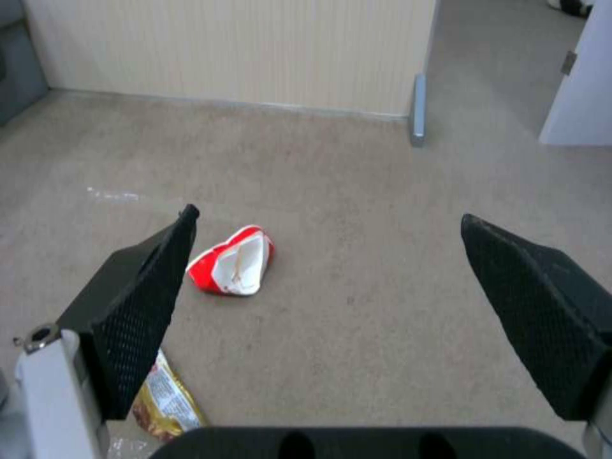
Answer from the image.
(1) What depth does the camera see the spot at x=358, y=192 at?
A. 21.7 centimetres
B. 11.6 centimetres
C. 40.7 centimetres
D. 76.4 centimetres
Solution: D.
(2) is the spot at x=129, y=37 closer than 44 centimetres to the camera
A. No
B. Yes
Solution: A.
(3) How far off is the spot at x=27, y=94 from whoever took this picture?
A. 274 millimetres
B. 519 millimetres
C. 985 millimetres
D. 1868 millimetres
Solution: C.
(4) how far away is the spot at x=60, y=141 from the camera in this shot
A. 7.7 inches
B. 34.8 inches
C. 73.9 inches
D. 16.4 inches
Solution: B.
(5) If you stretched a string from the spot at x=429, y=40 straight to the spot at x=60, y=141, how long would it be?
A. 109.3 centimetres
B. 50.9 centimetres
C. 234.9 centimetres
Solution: A.
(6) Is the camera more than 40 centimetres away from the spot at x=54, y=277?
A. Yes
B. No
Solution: A.
